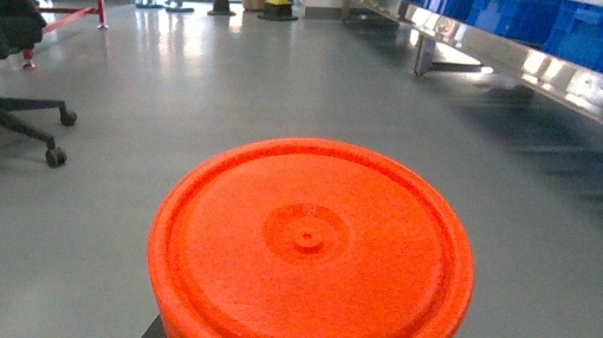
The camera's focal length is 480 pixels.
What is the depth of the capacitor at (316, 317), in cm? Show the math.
Actual size ~ 4.0 cm
Edges: (161, 317), (464, 317)
Size in pixels = 464 - 161 = 303 px
Depth = focal length * actual size / size in pixels = 480 * 4.0 / 303 = 6.3 cm
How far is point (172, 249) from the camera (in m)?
0.067
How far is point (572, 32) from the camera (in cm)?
133.7
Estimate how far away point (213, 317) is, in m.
0.061
